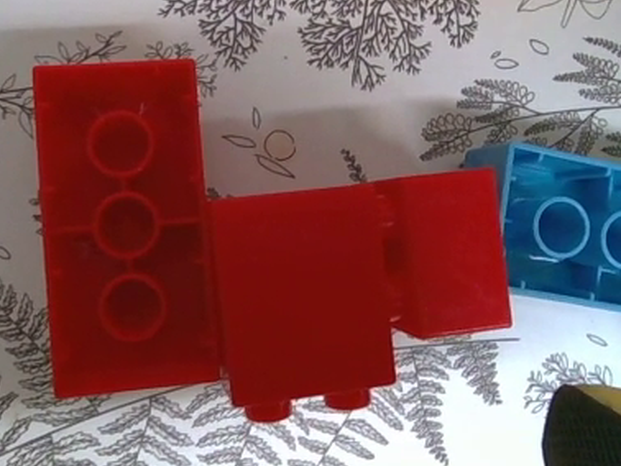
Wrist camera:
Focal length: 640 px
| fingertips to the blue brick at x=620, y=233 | 4.0 in. |
